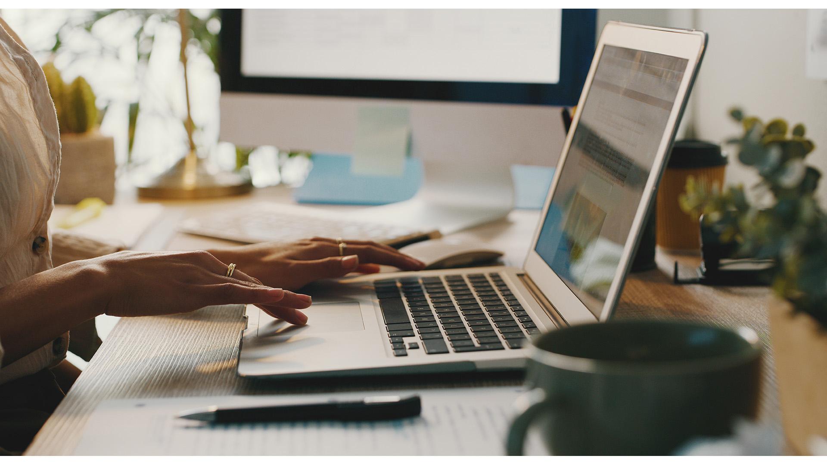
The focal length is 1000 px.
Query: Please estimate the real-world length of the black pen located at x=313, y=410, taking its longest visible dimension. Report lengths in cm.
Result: I'd guess 13.6 centimeters.
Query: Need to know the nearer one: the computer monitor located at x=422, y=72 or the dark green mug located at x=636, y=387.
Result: The dark green mug sits closer.
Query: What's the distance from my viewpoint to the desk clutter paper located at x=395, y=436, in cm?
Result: That's 54.7 centimeters.
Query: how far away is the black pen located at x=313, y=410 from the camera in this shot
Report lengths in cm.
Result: Around 55.9 centimeters.
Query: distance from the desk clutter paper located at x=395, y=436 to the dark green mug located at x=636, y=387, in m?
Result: It's about 0.161 meters.
